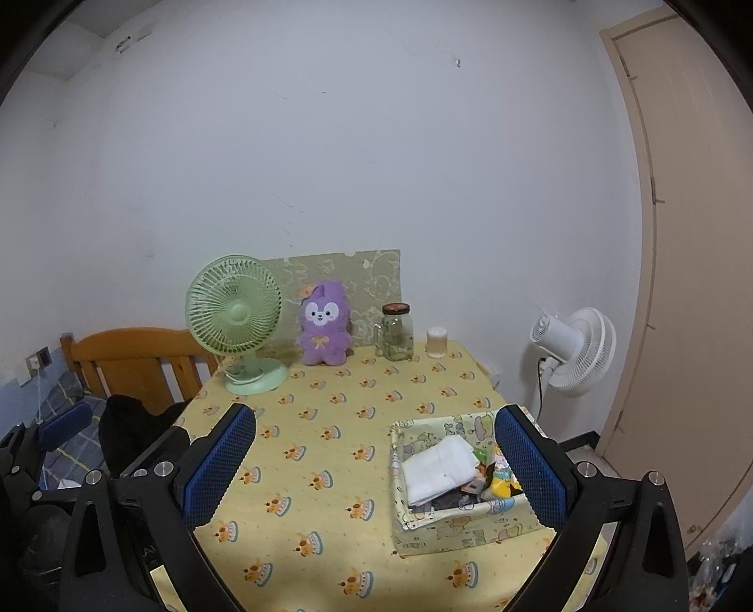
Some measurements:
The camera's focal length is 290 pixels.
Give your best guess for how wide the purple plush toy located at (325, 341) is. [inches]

4.8 inches

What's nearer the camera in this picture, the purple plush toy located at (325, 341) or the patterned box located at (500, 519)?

The patterned box

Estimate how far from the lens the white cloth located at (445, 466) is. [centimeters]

29.6 centimeters

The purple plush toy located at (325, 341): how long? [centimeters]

22.1 centimeters

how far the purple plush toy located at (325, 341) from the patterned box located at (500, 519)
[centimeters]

58.8 centimeters

